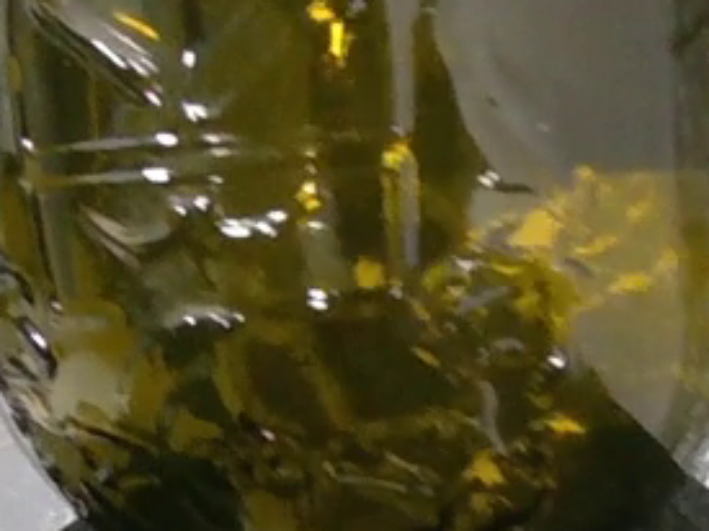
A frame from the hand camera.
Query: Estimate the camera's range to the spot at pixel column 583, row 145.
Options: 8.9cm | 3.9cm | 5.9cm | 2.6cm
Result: 8.9cm
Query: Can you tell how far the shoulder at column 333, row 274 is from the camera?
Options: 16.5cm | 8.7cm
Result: 8.7cm
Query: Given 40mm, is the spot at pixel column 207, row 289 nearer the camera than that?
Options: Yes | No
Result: No
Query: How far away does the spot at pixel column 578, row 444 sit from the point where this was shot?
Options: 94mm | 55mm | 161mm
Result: 94mm
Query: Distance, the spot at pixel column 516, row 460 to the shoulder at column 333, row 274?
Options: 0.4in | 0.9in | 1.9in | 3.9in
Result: 0.9in
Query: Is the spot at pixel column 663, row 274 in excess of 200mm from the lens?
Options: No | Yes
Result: No
